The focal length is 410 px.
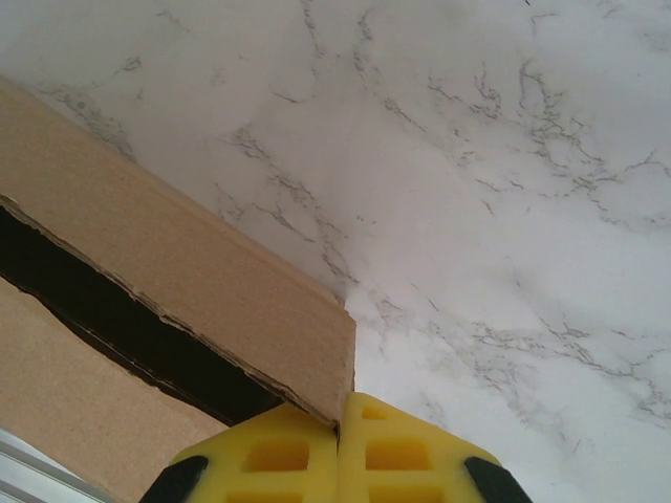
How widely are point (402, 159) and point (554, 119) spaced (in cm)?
9.4

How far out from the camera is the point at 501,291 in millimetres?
261

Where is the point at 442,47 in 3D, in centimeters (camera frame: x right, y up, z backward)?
(6.5, 12.6, -24.8)

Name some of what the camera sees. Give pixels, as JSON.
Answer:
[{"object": "cardboard wall", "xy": [210, 293]}]

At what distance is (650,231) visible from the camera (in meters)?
0.249

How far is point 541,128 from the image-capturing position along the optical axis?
0.248 m

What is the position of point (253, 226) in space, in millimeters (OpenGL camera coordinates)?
(-54, 18, -270)

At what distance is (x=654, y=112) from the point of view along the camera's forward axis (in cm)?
24.2

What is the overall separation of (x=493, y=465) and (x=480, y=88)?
0.781 ft

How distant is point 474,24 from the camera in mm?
245

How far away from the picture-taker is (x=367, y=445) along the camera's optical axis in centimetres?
7.1

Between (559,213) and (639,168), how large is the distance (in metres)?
0.052

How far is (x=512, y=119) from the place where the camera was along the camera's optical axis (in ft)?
0.818

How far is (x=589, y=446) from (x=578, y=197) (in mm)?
162

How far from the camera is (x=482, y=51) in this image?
0.809ft

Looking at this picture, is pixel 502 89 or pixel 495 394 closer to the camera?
pixel 502 89
